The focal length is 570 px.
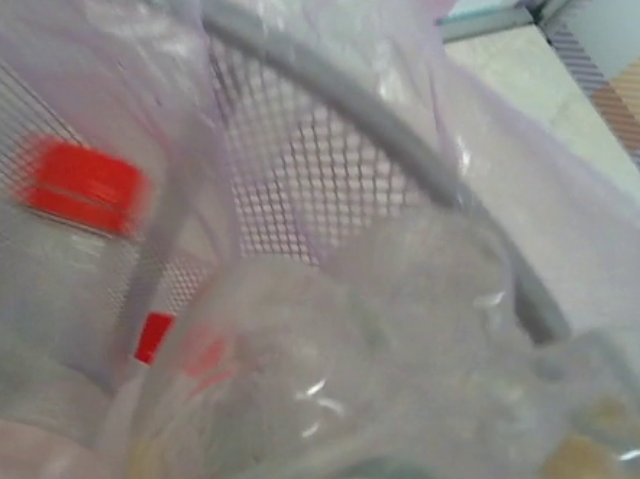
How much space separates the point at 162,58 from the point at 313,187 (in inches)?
1.73

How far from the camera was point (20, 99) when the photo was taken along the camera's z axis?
0.13 metres

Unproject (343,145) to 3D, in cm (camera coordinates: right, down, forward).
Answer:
(0.5, -2.0, 12.3)

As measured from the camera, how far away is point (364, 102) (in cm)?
11.5

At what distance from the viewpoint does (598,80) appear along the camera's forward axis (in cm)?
72.4

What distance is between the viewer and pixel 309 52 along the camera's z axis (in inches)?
4.46

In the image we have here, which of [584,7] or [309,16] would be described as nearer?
[309,16]

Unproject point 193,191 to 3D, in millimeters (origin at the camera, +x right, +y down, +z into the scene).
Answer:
(-35, -13, 153)

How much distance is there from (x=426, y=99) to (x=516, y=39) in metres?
0.61

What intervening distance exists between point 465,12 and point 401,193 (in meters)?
0.60

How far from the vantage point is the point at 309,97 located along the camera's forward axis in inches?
4.67

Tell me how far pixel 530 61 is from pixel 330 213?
0.59 metres

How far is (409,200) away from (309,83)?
0.104 feet

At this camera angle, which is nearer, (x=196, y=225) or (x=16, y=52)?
(x=16, y=52)

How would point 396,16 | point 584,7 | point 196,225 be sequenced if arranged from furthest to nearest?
point 584,7, point 196,225, point 396,16

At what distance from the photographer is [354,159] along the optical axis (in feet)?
0.41

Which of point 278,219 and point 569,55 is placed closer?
point 278,219

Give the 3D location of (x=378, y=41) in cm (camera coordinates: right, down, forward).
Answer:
(1.1, -3.7, 11.0)

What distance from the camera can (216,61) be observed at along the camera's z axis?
0.385 feet

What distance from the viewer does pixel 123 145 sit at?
5.77 inches

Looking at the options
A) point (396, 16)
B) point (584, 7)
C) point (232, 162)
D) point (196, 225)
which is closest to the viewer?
point (396, 16)

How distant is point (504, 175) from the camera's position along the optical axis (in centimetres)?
10.9

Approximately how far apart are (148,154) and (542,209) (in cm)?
9.6
